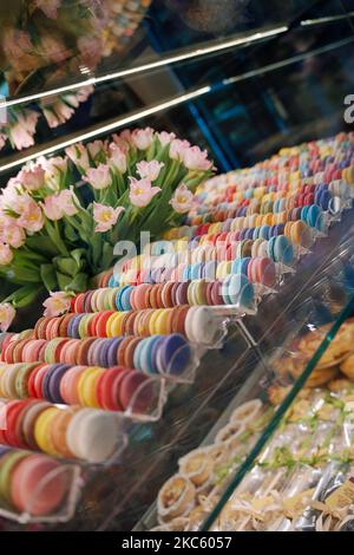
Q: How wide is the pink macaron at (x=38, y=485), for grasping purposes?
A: Just about 1.8 inches.
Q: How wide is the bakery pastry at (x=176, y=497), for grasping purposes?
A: Just about 1.8 inches.
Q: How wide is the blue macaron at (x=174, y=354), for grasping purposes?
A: Just about 1.5 inches.
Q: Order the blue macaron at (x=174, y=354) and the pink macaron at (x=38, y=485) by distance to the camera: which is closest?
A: That would be the pink macaron.
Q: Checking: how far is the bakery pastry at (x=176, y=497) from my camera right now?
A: 33.5 inches.
